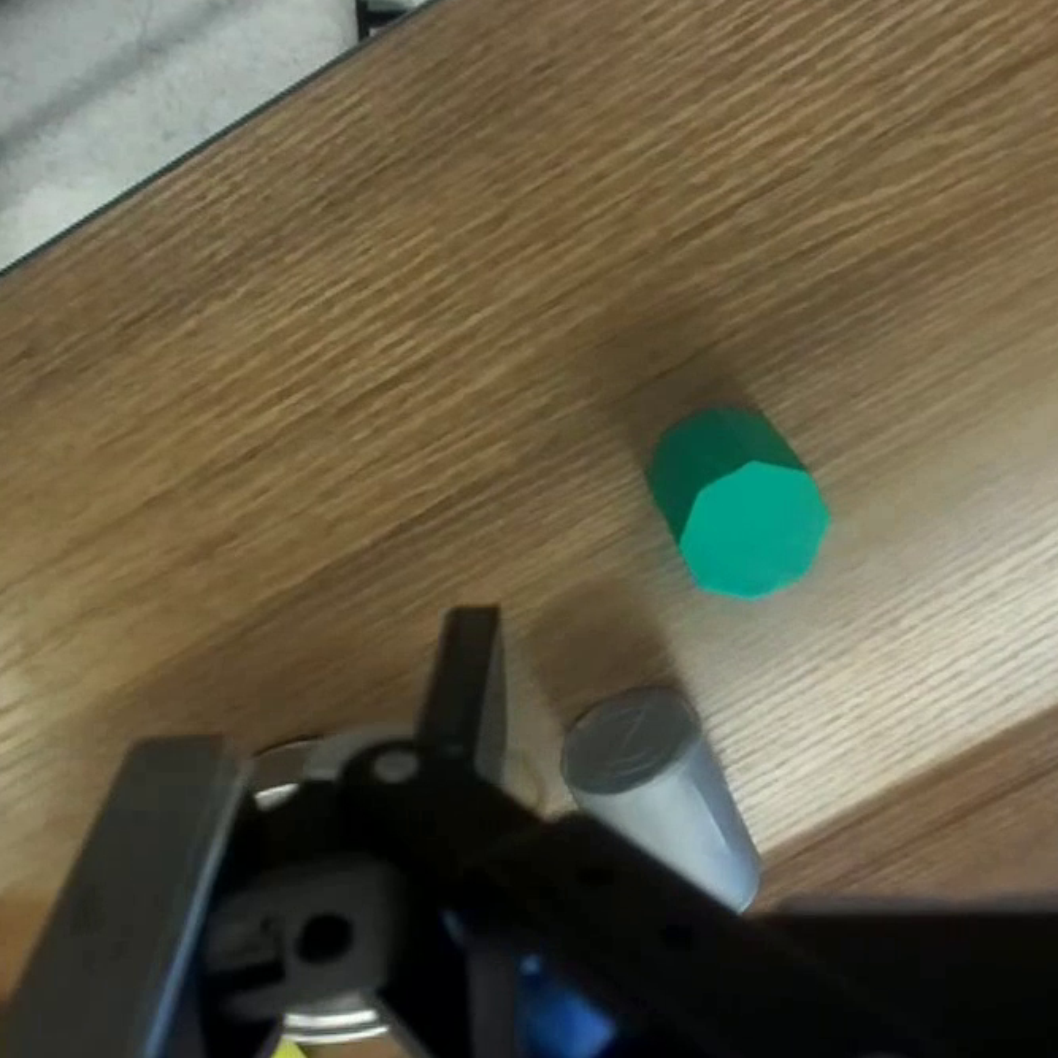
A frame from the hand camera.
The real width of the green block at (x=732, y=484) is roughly 3.6 cm.
